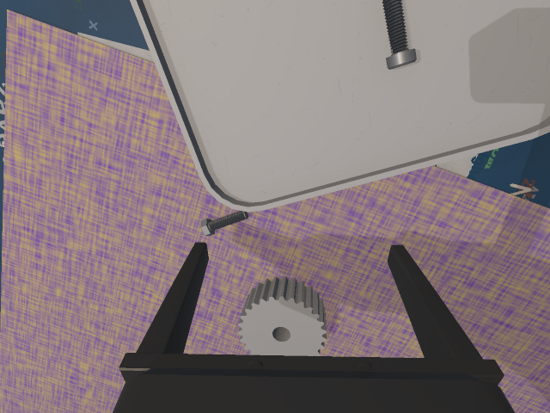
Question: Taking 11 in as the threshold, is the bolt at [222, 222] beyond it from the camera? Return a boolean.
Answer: false

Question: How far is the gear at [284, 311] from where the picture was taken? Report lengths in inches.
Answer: 7.0 in

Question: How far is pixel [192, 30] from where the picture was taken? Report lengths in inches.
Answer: 6.0 in

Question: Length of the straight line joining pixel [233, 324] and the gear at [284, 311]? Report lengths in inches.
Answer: 2.1 in

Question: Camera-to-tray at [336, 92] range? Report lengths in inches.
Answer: 6.0 in

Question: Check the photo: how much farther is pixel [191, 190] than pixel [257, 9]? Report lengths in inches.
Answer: 1.5 in

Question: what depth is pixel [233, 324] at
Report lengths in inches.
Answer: 8.3 in

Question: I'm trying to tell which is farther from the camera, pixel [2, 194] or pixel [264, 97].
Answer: pixel [2, 194]

